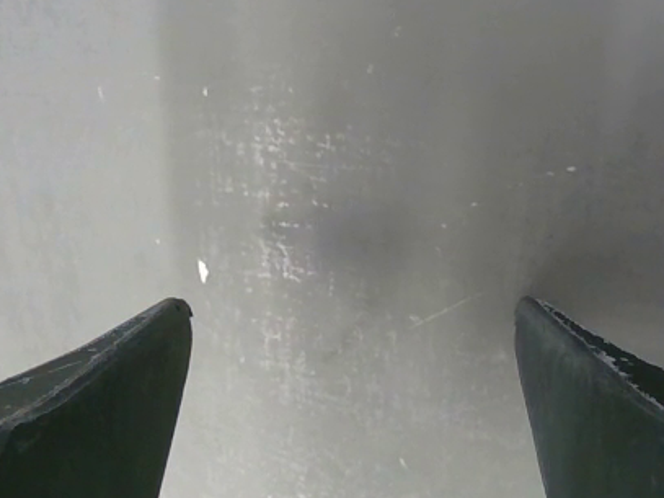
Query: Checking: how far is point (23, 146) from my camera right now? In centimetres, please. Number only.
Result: 20.7
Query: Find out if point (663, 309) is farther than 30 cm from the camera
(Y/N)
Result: N
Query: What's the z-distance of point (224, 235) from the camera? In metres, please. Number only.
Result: 0.182
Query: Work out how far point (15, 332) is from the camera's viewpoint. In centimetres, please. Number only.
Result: 23.7
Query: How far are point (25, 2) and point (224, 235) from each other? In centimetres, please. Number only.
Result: 9.2
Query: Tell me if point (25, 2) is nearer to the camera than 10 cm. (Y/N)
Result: N
